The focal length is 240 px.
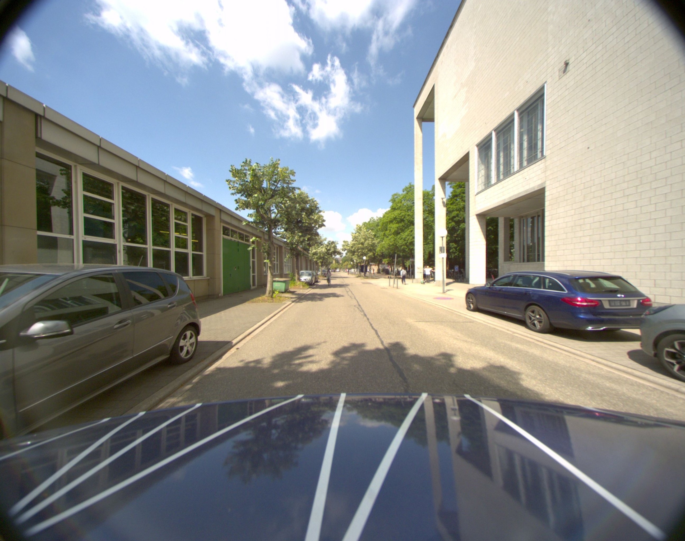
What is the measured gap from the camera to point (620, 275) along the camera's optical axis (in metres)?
7.05

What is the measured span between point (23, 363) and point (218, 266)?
11.4 meters

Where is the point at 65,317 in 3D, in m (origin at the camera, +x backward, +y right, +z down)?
(-2.68, -3.10, 0.50)

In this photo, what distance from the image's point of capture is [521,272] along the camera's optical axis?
47.0 feet

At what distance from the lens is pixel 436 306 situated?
10.7 m

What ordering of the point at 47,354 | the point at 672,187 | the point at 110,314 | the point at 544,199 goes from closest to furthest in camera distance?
1. the point at 47,354
2. the point at 110,314
3. the point at 672,187
4. the point at 544,199

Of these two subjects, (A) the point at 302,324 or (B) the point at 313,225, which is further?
(B) the point at 313,225

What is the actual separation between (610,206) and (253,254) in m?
19.9

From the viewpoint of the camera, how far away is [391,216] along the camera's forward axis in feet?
115

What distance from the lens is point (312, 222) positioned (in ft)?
60.3

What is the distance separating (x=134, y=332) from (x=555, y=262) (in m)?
12.4

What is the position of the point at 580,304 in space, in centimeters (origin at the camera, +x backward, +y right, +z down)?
(-478, 470, 63)

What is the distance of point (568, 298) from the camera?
4990 millimetres

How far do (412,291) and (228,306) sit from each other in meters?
12.1

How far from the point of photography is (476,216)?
14388 mm

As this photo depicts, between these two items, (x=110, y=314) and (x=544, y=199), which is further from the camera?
(x=544, y=199)

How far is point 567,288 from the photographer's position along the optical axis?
5135mm

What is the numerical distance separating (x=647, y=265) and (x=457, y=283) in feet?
61.7

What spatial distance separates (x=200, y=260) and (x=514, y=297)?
13.1 meters

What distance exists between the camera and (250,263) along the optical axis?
1852 centimetres

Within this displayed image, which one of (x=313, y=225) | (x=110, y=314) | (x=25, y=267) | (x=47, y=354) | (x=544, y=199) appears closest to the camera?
(x=47, y=354)

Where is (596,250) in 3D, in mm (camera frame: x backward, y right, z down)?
(-7706, 8099, -742)

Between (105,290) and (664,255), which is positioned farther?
(664,255)
